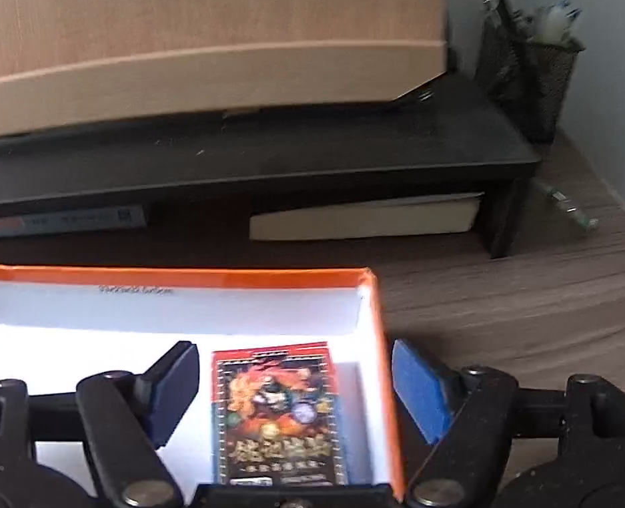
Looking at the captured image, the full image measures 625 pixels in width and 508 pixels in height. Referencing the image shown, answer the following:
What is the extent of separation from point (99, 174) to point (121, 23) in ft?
0.295

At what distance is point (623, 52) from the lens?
44.6 centimetres

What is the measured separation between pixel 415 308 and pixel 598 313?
0.122 meters

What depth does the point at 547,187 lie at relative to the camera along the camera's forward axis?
358 millimetres

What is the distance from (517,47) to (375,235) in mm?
202

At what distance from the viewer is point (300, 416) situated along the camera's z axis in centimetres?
20.9

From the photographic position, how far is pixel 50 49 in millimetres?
246

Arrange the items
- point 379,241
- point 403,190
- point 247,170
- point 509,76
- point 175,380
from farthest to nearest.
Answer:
1. point 509,76
2. point 379,241
3. point 403,190
4. point 247,170
5. point 175,380

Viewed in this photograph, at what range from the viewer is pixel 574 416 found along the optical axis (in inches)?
2.93

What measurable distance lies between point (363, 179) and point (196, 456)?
6.25 inches

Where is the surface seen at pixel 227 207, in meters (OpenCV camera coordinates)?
(-0.057, -0.031, 0.332)

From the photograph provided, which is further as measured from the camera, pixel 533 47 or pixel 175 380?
pixel 533 47

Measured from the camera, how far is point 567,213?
342 millimetres

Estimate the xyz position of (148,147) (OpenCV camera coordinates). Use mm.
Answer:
(-90, -58, 259)

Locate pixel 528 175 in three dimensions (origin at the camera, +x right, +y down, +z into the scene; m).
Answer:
(0.124, -0.044, 0.263)

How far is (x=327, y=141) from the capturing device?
0.263 meters

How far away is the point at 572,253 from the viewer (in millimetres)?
314

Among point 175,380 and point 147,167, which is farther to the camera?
point 147,167

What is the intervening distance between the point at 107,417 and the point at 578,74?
0.552 m

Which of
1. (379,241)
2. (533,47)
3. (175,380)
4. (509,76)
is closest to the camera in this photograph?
(175,380)

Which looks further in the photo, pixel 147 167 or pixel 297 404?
pixel 147 167

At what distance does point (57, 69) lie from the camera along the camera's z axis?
0.808ft

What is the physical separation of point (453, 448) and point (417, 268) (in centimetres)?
23.9
